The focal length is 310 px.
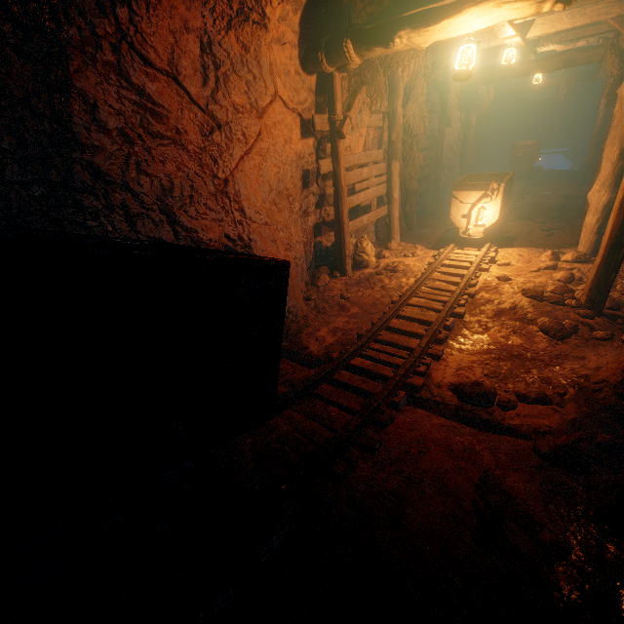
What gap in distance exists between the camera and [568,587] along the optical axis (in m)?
1.60

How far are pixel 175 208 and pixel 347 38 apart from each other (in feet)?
11.4

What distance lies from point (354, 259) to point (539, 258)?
12.6 ft

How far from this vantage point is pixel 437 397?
354 centimetres

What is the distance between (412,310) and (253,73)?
4.15m

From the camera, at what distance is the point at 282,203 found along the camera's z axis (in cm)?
556

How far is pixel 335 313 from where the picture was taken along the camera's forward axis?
5.44 m

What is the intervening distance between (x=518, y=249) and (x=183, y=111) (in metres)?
7.21

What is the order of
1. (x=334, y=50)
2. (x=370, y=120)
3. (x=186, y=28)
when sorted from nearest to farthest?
(x=186, y=28), (x=334, y=50), (x=370, y=120)

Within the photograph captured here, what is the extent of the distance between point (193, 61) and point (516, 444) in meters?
5.41

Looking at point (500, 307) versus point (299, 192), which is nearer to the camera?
point (500, 307)

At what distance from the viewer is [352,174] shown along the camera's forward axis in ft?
21.6

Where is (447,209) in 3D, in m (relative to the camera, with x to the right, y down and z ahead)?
(5.01, -3.82, 11.59)

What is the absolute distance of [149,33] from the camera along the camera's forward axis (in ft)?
10.7

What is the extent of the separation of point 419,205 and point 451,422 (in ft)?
32.5

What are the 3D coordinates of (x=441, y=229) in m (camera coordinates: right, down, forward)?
(3.74, -2.38, 9.02)

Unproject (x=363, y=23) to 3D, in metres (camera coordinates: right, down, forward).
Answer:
(0.80, -4.51, 4.88)

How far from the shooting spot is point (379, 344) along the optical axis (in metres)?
4.28

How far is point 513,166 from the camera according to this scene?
43.6 feet

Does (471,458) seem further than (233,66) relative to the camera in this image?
No

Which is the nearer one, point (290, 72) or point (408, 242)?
point (290, 72)

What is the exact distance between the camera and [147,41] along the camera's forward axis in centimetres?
327

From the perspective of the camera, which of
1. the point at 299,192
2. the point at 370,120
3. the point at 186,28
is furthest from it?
the point at 370,120
